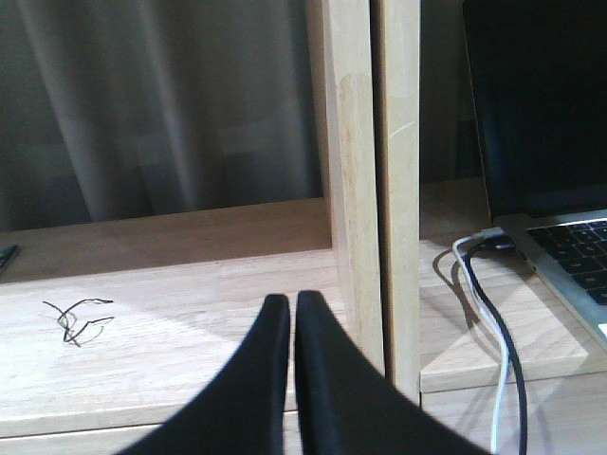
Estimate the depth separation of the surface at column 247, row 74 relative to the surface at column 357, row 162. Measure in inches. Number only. 13.8
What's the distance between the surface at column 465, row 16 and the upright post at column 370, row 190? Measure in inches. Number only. 11.9
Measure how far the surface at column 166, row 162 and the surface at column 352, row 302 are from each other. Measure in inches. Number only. 16.6
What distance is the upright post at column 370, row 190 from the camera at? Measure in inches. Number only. 10.0
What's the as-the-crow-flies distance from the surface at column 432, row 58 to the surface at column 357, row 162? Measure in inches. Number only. 15.2
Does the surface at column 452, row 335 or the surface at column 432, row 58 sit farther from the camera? surface at column 432, row 58
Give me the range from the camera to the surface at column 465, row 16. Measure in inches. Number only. 18.2
